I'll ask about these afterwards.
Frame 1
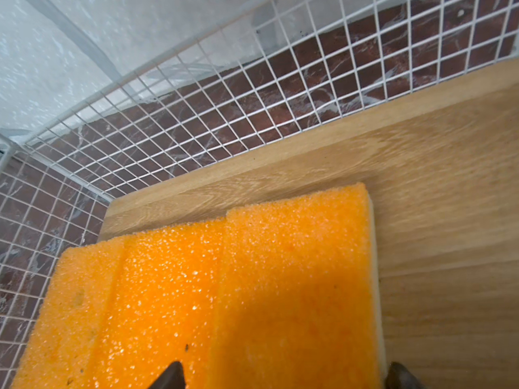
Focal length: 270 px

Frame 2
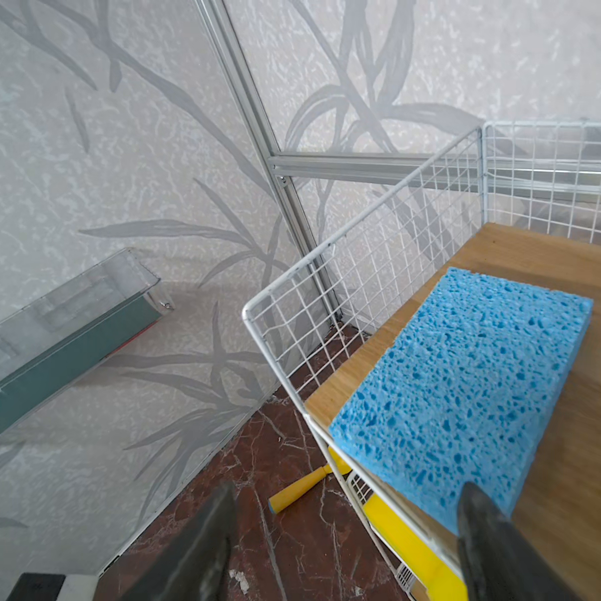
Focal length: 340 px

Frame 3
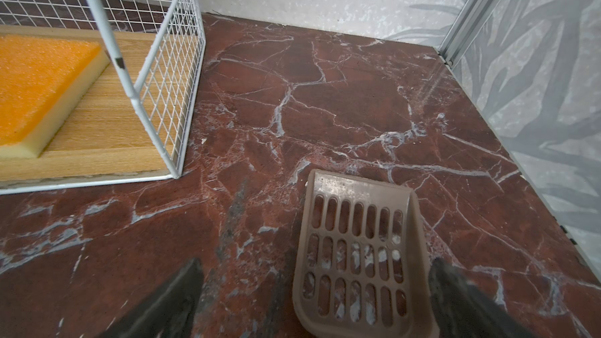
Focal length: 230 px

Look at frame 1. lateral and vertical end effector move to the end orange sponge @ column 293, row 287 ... right by 0.6 centimetres, then up by 1.4 centimetres
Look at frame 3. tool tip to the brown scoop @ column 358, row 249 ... 8.9 centimetres
